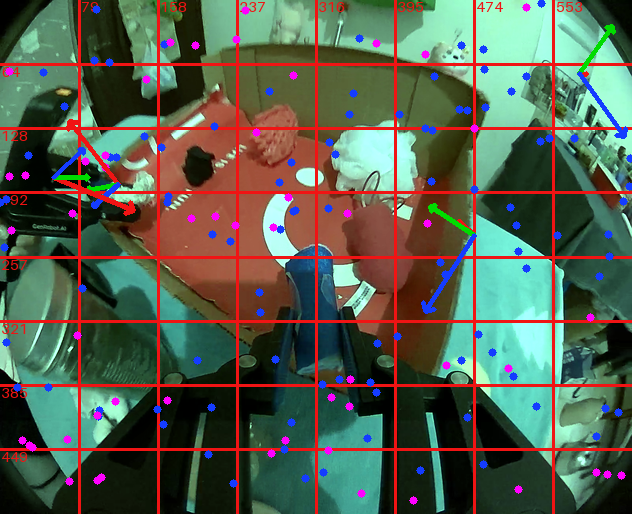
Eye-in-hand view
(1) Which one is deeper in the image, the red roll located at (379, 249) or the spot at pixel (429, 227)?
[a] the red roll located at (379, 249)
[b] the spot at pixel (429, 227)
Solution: b
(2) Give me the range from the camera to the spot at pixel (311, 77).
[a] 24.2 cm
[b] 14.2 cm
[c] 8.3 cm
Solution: a
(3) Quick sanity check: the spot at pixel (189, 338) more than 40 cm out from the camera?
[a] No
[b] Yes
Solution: a
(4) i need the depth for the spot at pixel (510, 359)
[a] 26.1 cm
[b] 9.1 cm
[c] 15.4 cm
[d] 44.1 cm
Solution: c
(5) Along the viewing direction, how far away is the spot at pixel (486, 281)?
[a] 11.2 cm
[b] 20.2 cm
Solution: b
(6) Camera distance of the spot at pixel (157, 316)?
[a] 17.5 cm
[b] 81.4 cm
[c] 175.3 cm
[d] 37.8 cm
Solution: a
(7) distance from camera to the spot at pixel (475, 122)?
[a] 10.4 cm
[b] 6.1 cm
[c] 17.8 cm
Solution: c
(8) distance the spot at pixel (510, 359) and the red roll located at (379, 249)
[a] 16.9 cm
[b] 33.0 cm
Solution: a
